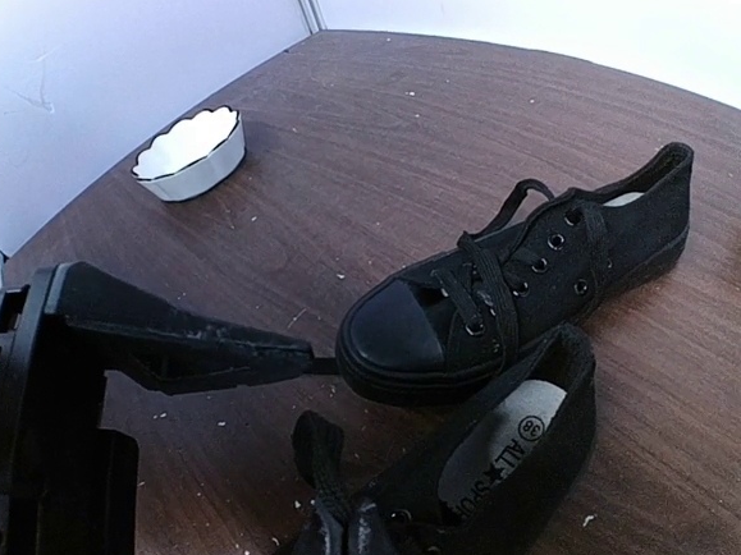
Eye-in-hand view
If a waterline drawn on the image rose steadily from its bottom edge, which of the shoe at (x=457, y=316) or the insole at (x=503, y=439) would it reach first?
The insole
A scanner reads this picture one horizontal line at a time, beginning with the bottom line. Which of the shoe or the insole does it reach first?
The insole
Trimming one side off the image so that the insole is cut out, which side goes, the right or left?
Right
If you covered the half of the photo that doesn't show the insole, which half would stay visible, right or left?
Right
